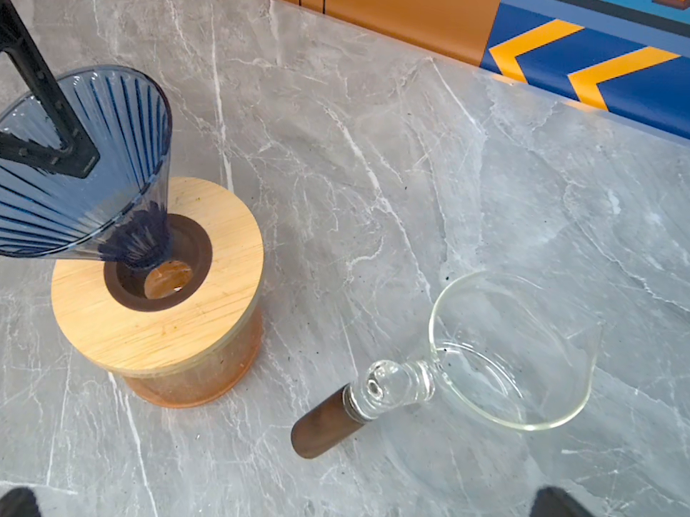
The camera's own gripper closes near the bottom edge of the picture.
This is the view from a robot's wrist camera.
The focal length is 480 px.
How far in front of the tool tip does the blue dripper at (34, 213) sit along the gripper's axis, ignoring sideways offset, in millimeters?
157 mm in the pointing direction.
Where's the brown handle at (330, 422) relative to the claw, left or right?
Right!
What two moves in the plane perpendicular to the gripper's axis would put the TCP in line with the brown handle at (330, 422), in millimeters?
Shift 22 mm right and 105 mm down.
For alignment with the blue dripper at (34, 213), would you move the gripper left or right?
Left!
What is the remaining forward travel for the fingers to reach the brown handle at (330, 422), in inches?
I'd say 4.7 in.
